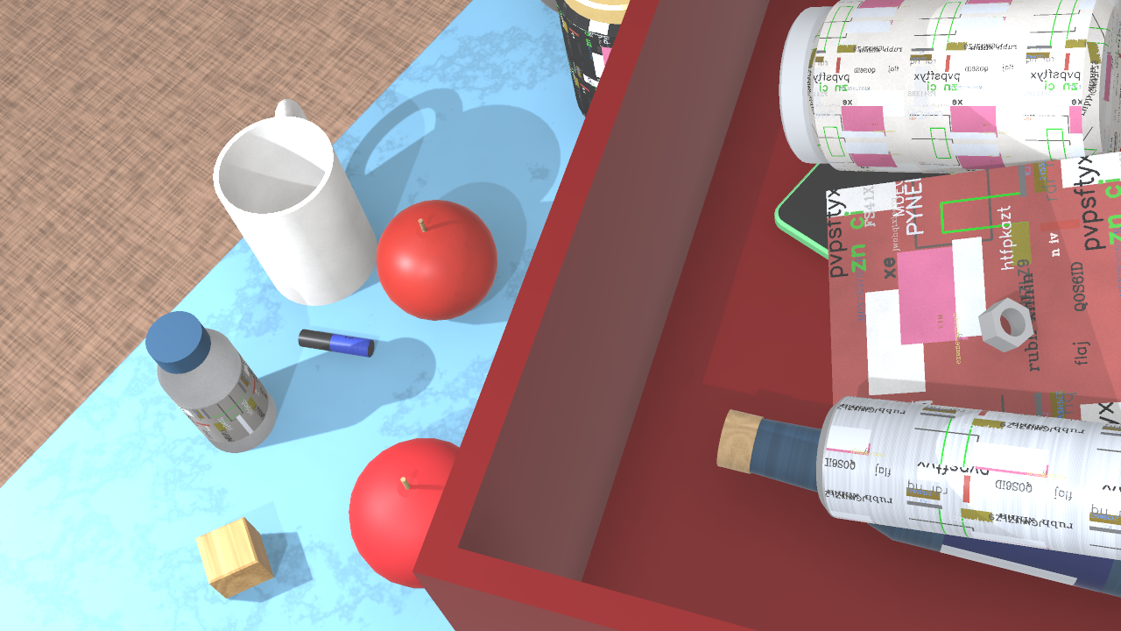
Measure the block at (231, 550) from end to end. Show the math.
Physical span ≈ 3.6 cm
Opposite edges: (221, 527), (248, 588)
Span in pixels = √((248 − 221)² + (588 − 527)²) = 67 px
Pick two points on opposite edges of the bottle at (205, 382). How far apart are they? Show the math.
Physical span ≈ 4.1 cm
Opposite edges: (177, 405), (241, 356)
Span in pixels = √((241 − 177)² + (405 − 356)²) = 81 px
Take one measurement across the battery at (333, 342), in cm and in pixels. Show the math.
Physical span ≈ 4.6 cm
Opposite edges: (298, 337), (373, 348)
Span in pixels = √((373 − 298)² + (348 − 337)²) = 76 px
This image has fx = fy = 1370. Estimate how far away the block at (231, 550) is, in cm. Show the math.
Depth = focal length × physical span ÷ span in pixels = 1370 × 3.6 ÷ 67 = 73.6 cm
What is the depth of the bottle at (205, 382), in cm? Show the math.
Depth = focal length × physical span ÷ span in pixels = 1370 × 4.1 ÷ 81 = 69.3 cm
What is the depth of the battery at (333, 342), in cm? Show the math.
Depth = focal length × physical span ÷ span in pixels = 1370 × 4.6 ÷ 76 = 82.9 cm
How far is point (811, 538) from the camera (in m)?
0.71
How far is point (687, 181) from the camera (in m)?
0.76
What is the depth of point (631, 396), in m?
0.74
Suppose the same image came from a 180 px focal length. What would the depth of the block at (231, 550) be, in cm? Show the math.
Depth = focal length × physical span ÷ span in pixels = 180 × 3.6 ÷ 67 = 9.7 cm
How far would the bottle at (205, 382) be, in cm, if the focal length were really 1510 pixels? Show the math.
Depth = focal length × physical span ÷ span in pixels = 1510 × 4.1 ÷ 81 = 76.4 cm
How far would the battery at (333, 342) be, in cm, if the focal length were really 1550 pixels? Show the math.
Depth = focal length × physical span ÷ span in pixels = 1550 × 4.6 ÷ 76 = 93.8 cm
